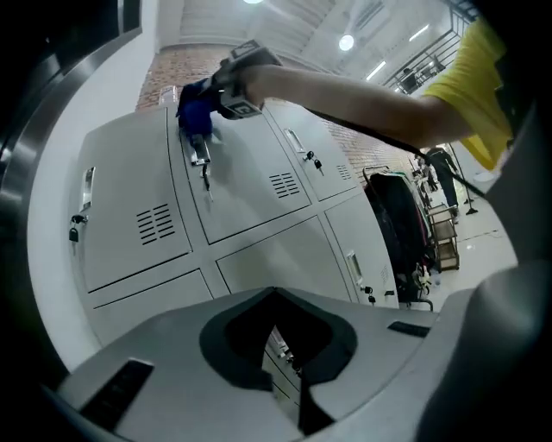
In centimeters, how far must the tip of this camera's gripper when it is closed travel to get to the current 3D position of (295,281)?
17.3

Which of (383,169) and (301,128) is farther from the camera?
(383,169)

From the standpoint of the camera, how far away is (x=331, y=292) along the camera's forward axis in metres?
0.292

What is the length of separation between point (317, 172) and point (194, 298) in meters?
0.439

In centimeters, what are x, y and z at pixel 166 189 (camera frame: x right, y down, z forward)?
(-21.0, -6.0, 20.3)

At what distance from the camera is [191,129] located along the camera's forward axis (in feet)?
0.756

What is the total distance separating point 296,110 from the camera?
451mm

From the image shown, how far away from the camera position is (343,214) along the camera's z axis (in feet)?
1.248

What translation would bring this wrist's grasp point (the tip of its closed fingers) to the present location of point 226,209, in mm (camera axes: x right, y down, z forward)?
(-105, -75, 133)

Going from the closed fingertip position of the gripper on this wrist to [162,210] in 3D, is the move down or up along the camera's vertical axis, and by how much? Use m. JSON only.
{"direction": "up", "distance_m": 0.072}

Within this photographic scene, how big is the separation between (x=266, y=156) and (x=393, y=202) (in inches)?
47.85

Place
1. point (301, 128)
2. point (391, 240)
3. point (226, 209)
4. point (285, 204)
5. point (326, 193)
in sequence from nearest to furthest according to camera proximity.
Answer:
point (226, 209) < point (285, 204) < point (326, 193) < point (301, 128) < point (391, 240)

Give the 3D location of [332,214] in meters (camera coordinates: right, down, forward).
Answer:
(0.162, -0.018, 0.359)

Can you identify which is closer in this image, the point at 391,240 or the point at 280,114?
the point at 280,114

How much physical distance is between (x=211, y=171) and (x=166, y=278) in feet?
0.726

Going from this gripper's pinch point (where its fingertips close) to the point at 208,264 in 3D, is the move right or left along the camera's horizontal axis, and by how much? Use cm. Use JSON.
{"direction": "left", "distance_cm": 12.6}

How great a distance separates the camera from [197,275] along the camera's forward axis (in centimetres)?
19.4

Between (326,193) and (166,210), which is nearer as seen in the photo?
(166,210)

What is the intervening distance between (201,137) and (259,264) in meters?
0.320

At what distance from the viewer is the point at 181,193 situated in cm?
21.4

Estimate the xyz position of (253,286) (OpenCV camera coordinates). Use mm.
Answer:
(-43, 122, 226)

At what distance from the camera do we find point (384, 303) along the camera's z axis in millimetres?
383

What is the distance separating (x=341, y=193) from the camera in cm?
40.6

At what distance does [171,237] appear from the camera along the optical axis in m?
0.190

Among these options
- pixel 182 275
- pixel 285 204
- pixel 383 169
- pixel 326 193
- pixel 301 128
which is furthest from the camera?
pixel 383 169

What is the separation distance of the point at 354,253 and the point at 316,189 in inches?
8.89

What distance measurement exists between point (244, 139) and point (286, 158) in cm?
12.5
